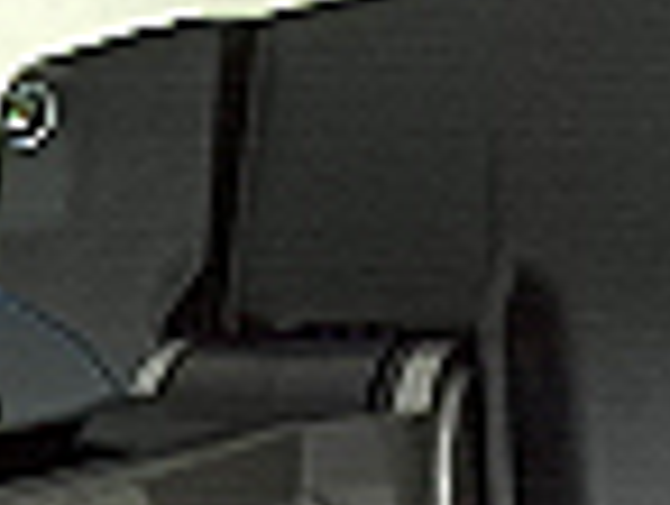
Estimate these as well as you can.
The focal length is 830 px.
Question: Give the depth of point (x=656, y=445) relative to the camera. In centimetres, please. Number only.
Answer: 44

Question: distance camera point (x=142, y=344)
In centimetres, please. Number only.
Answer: 57

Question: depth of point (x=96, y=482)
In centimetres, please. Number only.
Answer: 24

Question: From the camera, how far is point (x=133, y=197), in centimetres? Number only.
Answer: 60

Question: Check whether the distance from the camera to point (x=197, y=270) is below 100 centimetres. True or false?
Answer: true

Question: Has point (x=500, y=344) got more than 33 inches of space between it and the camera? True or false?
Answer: false

